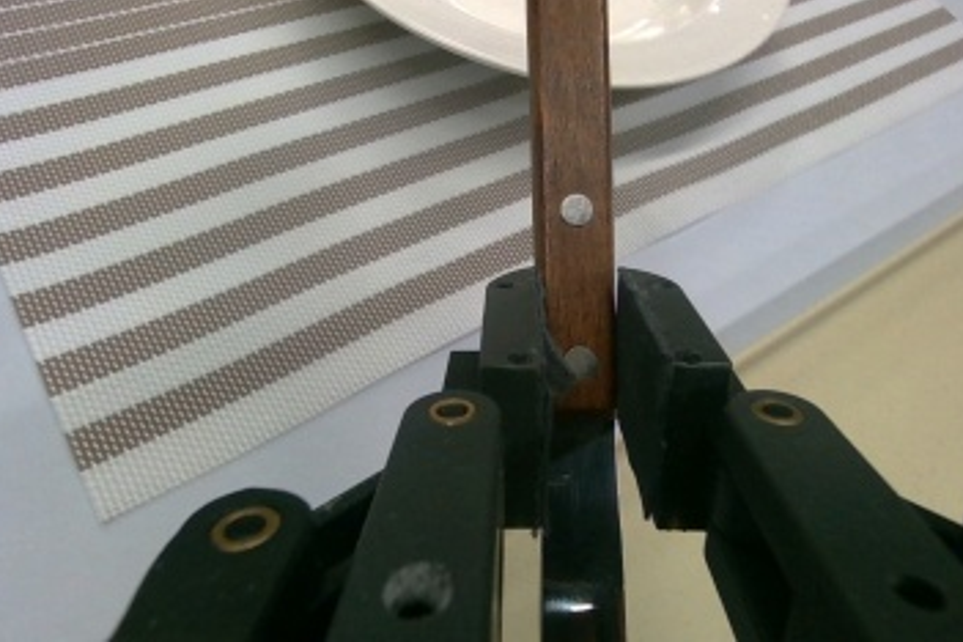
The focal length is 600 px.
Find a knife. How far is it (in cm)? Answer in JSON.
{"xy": [569, 149], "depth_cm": 9.9}
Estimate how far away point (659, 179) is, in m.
0.24
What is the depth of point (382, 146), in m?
0.22
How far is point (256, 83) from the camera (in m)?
0.22
